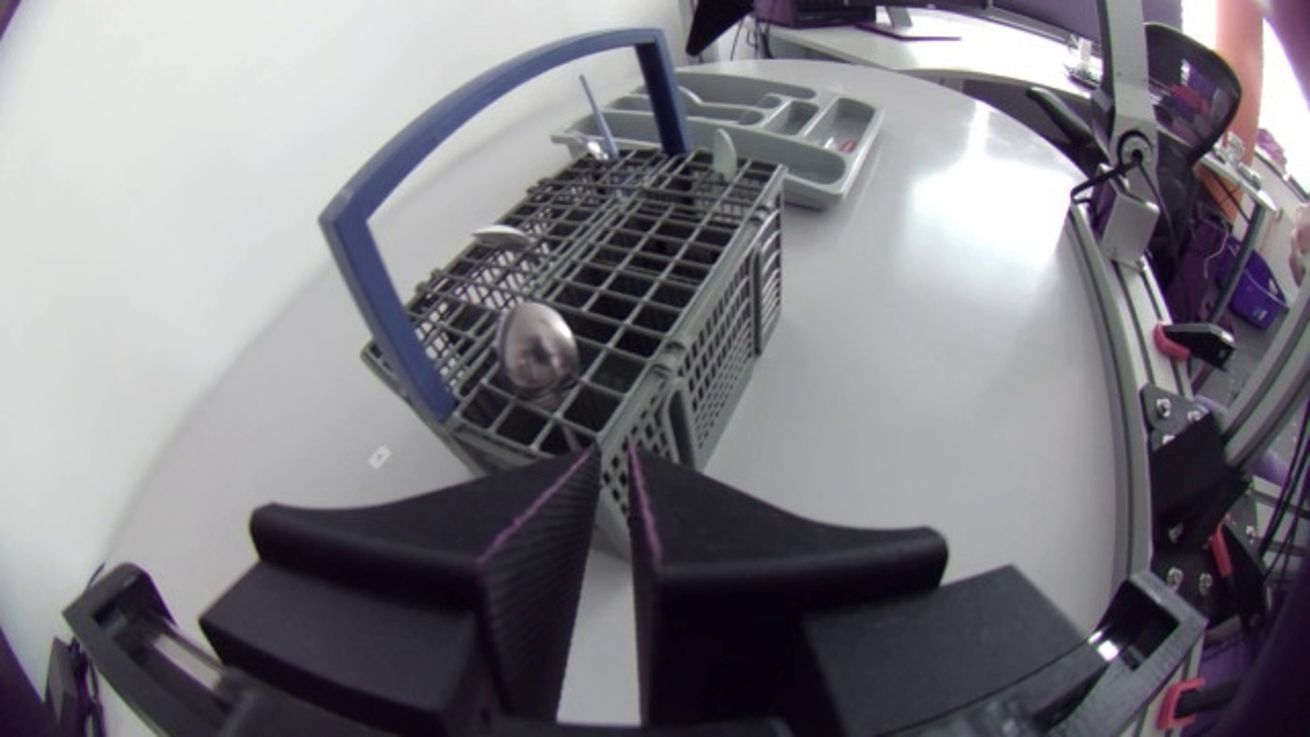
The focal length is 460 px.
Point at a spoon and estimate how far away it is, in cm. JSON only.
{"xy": [537, 342], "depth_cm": 15.6}
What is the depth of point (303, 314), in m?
0.488
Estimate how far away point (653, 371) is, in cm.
16.3
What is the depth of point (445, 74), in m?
0.645
